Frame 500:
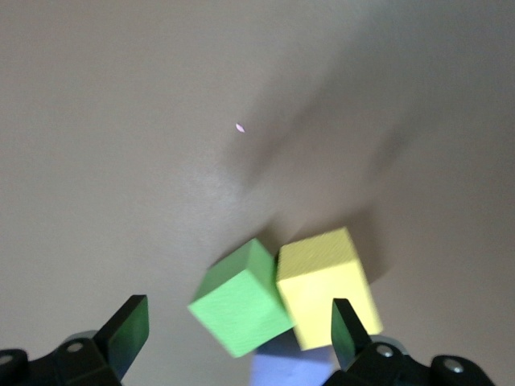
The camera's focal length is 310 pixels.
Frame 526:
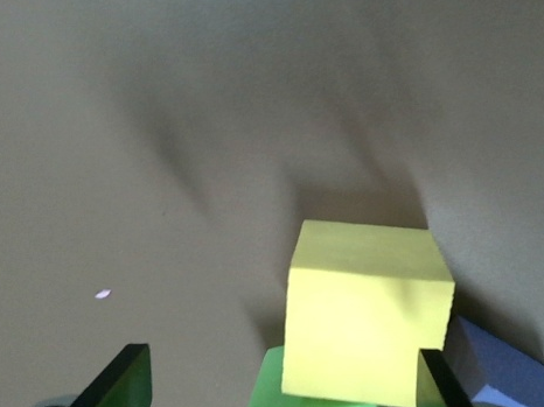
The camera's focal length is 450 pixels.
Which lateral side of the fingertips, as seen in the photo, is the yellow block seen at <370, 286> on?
right
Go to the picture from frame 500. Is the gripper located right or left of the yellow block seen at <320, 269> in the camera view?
left
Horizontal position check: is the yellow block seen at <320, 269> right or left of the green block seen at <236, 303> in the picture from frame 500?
right
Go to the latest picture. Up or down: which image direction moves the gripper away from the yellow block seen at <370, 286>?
down
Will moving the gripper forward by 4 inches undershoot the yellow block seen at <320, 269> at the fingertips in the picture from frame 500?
no
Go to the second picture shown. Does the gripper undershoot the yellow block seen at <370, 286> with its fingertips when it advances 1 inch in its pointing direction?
no
